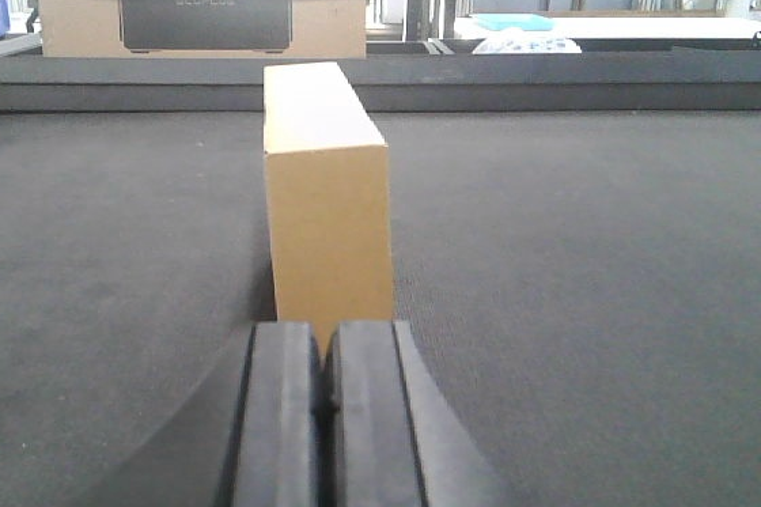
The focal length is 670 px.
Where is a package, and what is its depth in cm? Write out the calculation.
Location: (328, 159)
Edges: (268, 211), (387, 205)
Size in the image = √((387 - 268)² + (211 - 205)²) = 119 px
Actual size ≈ 5.2 cm
Distance from the camera = focal length · actual size / size in the image = 670 · 5.2 / 119 = 29.3 cm
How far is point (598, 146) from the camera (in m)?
0.805
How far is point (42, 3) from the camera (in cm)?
97.8
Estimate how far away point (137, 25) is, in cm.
96.9
